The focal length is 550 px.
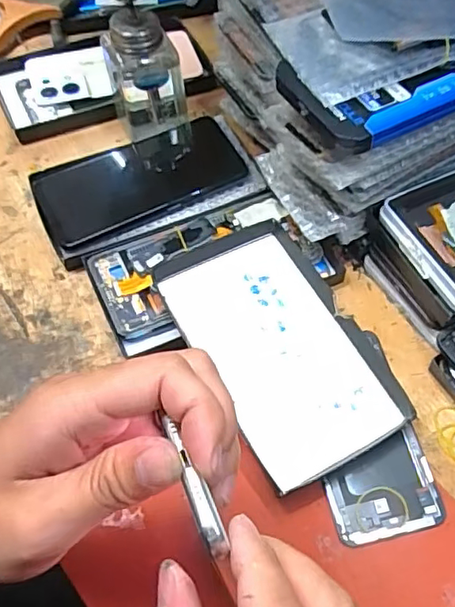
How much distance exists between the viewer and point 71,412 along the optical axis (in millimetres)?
203

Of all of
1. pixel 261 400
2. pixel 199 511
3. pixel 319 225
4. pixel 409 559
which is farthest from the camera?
pixel 319 225

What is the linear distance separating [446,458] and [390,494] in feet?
0.164

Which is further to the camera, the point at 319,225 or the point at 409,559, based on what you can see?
the point at 319,225

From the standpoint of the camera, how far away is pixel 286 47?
0.371 meters

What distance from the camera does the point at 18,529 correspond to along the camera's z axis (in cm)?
19.8

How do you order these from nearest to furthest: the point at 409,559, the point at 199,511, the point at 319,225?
the point at 199,511 → the point at 409,559 → the point at 319,225

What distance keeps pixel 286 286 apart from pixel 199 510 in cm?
23.4

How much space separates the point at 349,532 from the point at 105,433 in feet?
0.584

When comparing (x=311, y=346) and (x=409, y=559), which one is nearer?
(x=409, y=559)

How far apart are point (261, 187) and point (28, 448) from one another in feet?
1.044

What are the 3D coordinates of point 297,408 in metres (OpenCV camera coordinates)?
(0.047, 0.070, 0.353)

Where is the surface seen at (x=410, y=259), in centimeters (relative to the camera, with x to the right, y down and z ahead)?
(12.7, -2.9, 37.3)

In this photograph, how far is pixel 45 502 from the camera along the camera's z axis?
20.2cm

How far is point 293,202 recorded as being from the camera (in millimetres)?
423

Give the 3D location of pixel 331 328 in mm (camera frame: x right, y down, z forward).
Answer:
(74, 19, 382)

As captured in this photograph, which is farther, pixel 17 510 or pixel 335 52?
pixel 335 52

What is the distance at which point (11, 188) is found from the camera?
49.0cm

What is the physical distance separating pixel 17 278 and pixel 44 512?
0.271 meters

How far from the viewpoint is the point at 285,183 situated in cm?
43.3

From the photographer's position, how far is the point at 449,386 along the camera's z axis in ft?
1.202

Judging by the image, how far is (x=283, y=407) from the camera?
35.4cm

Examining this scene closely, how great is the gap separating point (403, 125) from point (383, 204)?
6.3 cm
